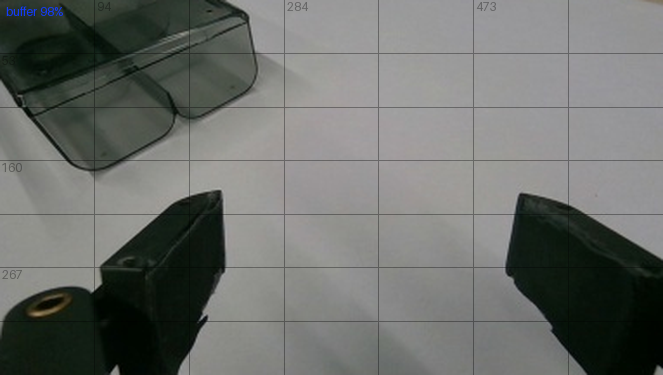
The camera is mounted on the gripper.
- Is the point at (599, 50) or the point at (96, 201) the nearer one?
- The point at (96, 201).
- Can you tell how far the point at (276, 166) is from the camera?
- 0.201 metres.
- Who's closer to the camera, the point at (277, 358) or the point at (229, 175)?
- The point at (277, 358).
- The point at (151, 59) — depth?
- 0.190 metres.
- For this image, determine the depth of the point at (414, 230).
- 0.171 metres.
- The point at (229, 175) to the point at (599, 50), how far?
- 0.267 metres.
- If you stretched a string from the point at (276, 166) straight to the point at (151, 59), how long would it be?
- 0.084 metres.
